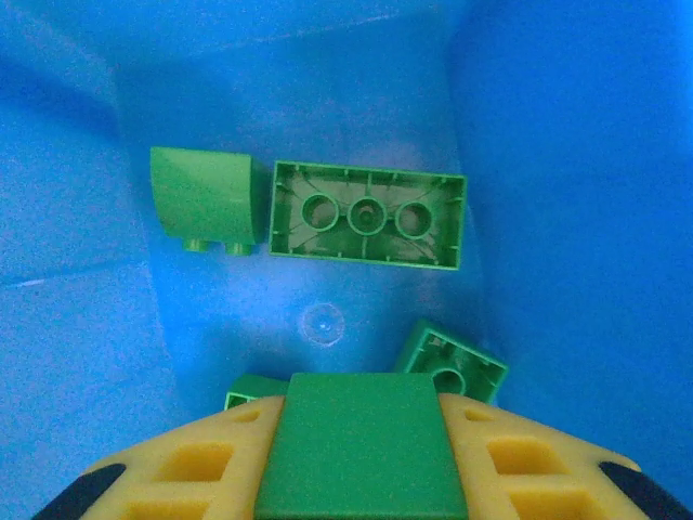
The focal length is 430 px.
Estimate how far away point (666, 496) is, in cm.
5.4
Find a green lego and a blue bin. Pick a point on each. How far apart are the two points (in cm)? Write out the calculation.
Green lego: pixel (374, 216), depth ~ 14.5 cm
Blue bin: pixel (552, 100), depth ~ 9.6 cm
Difference across the image ~ 4.4 cm
Depth difference = 14.5 - 9.6 = 4.9 cm
Distance = sqrt(difference across the image**2 + depth difference**2) = sqrt(4.4**2 + 4.9**2) = 6.6 cm
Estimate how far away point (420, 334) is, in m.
0.148
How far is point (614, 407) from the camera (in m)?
0.092
